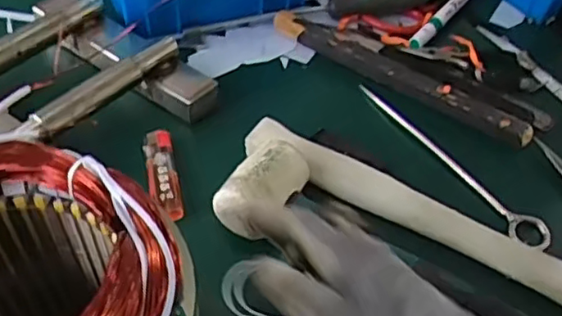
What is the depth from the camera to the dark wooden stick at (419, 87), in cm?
55.6
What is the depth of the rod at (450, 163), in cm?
50.8
